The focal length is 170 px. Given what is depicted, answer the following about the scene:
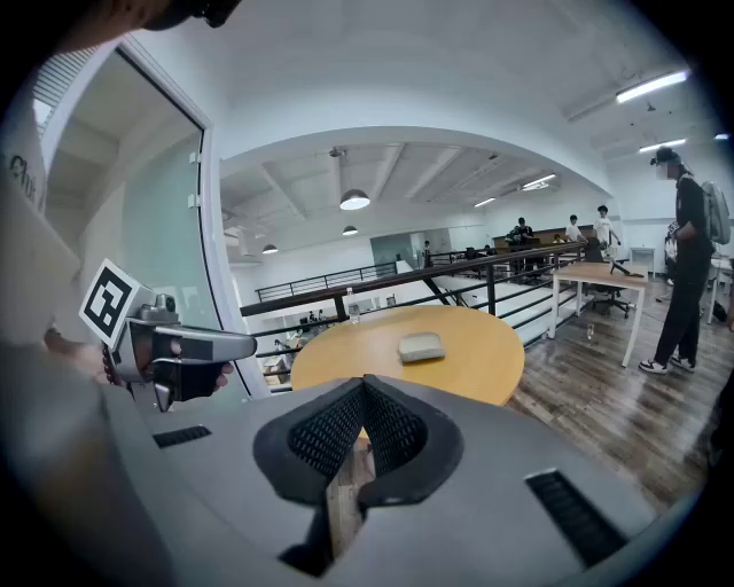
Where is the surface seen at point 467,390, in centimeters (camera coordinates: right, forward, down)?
(26.8, 38.3, 26.5)

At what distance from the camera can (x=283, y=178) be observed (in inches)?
130.08

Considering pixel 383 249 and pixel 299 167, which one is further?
pixel 383 249

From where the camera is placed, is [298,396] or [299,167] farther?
[299,167]

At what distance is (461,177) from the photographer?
4485mm

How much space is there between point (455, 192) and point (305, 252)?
233.13 inches

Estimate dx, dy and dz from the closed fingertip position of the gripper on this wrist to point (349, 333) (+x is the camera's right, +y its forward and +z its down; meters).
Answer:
(-0.087, 0.825, 0.180)

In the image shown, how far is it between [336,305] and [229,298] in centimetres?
69.6

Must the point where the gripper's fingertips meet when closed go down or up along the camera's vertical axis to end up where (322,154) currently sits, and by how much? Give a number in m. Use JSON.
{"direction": "up", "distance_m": 2.742}

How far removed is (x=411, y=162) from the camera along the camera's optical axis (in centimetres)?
380.8

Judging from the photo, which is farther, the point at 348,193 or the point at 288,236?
the point at 288,236

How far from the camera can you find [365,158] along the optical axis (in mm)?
3521

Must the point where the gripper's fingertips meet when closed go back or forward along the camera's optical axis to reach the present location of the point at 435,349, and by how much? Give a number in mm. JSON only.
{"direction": "forward", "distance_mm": 421}

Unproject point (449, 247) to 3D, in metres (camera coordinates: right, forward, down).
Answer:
(3.248, 6.317, -1.718)

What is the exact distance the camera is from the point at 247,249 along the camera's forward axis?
3.446 metres

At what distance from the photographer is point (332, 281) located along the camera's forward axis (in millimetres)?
5967

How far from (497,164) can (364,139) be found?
15.328 ft

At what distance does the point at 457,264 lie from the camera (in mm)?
1271

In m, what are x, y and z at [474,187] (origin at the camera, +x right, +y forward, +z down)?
(3.895, 5.112, -3.736)

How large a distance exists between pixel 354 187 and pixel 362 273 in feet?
9.370

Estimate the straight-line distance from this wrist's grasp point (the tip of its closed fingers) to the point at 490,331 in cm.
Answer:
74.3

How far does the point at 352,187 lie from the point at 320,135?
171.31 inches

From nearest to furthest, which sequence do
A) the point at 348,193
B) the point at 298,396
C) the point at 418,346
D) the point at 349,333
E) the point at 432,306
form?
the point at 298,396
the point at 418,346
the point at 349,333
the point at 432,306
the point at 348,193

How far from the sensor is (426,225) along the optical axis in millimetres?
6135

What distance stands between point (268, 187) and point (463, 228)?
6.858m

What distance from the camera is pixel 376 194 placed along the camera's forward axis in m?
5.365

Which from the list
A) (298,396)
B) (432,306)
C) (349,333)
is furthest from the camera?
(432,306)
